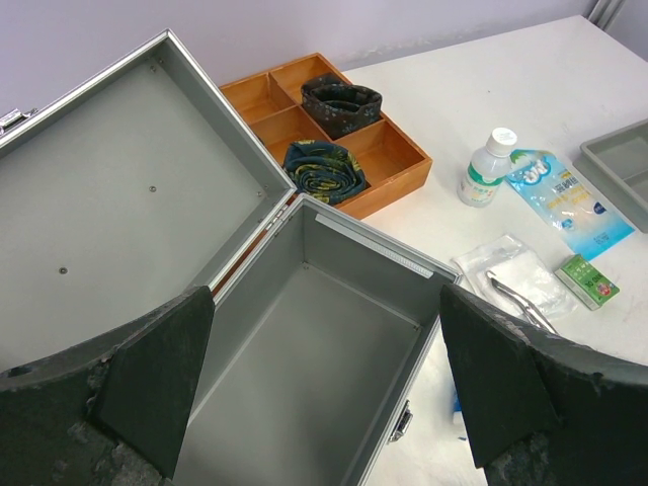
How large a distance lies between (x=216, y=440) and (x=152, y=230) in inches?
7.64

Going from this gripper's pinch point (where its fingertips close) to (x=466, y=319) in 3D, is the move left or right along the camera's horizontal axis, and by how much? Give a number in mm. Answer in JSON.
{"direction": "right", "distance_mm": 44}

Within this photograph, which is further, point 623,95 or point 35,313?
point 623,95

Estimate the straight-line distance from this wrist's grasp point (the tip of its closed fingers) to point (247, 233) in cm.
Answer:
20.2

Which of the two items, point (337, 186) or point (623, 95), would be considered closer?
point (337, 186)

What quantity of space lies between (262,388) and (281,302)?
0.089 metres

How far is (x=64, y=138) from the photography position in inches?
10.43

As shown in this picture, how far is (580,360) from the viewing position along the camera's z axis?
0.077m

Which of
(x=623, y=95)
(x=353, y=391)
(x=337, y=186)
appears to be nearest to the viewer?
(x=353, y=391)

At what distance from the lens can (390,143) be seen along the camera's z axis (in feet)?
1.733

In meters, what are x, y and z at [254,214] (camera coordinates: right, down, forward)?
(-0.068, -0.025, 0.358)

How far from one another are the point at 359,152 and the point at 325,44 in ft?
0.672

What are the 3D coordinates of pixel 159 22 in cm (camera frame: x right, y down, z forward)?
(-21.1, -27.1, 48.2)

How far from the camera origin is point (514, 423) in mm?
89

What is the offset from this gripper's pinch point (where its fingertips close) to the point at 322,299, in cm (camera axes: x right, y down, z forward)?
(-0.6, 4.2, 27.6)

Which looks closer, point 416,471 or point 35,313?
point 35,313

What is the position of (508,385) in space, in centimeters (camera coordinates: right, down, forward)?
(4.2, 3.4, 9.2)

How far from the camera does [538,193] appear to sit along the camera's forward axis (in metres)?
0.509

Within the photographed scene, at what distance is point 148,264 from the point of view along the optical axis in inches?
11.88

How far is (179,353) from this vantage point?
116mm

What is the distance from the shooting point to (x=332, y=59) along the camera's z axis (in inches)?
24.99

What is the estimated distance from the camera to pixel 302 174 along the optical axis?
46.4 cm

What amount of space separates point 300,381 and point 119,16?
1.514 feet

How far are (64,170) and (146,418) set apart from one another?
23.7 cm

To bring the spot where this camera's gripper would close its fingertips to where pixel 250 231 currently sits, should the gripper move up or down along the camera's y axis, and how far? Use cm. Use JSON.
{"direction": "up", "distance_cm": 2.8}

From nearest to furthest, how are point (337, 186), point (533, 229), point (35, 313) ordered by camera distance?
point (35, 313)
point (337, 186)
point (533, 229)

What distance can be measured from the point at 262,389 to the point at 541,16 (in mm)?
840
